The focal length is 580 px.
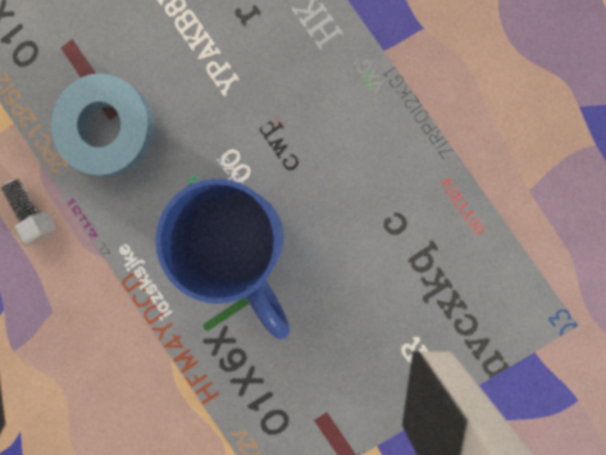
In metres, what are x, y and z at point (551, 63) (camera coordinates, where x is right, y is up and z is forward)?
(0.158, 0.106, 0.410)

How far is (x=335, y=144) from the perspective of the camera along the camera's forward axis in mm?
408

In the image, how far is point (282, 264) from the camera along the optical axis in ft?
1.339

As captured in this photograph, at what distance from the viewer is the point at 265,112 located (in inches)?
16.03

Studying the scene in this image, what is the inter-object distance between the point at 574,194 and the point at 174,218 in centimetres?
26.2

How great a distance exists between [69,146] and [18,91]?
0.067m

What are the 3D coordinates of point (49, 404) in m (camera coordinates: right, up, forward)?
(-0.192, -0.134, 0.408)

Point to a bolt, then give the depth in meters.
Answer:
(27, 215), 0.388 meters

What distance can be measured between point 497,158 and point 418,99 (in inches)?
2.57

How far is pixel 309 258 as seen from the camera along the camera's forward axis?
1.340ft

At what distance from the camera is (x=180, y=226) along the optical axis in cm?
36.0

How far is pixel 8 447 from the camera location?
1.339ft

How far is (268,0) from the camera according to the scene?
0.407 m

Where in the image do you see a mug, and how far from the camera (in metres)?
(223, 248), 0.404 metres

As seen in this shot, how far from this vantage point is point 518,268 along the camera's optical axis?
410mm
